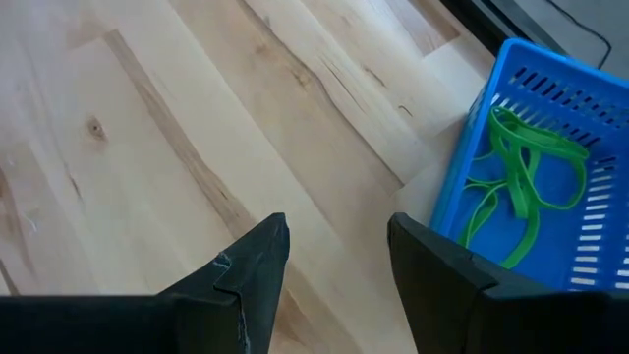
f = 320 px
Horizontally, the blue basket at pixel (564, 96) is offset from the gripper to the right.
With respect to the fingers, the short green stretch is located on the right.
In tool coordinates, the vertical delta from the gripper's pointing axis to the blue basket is 0.031 m up.
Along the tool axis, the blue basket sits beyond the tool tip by 0.104 m.
